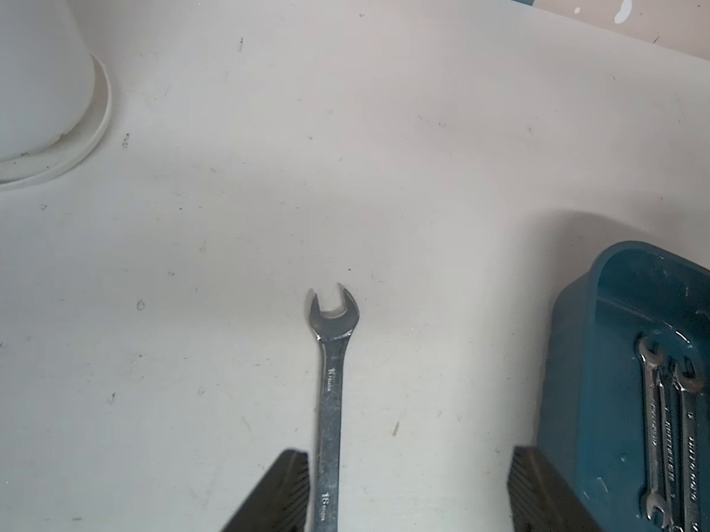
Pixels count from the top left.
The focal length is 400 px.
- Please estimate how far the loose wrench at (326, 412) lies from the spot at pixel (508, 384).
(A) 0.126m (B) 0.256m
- (A) 0.126m
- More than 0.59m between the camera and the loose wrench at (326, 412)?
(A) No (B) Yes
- (A) No
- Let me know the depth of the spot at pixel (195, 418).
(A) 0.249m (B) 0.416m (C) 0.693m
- (A) 0.249m
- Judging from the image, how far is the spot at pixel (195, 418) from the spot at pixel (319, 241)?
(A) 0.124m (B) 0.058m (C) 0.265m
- (A) 0.124m
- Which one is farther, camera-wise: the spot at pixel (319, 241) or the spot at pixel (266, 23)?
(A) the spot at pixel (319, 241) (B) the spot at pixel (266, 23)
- (B) the spot at pixel (266, 23)
